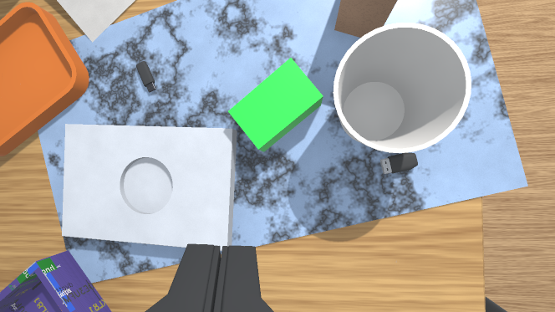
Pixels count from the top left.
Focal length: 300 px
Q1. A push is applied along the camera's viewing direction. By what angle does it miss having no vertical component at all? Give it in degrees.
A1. ~84 deg.

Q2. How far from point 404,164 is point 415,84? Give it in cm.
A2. ~6.5 centimetres.

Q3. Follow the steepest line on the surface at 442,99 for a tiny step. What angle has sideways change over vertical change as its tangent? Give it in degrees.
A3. ~9 deg.

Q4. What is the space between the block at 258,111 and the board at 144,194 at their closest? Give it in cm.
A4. ~0.8 centimetres.

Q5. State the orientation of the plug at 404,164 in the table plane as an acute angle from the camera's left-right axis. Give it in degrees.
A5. ~13 deg.

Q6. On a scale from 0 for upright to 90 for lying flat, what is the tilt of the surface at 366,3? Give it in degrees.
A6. ~0 deg.

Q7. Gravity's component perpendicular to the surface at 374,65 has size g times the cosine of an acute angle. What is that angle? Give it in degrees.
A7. ~81 deg.

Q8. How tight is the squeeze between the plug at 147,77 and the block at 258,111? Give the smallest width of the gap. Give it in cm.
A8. ~8.6 centimetres.

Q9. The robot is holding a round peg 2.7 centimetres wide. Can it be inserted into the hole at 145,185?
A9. Yes.

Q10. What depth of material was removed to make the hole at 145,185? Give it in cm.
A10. ~0.6 centimetres.

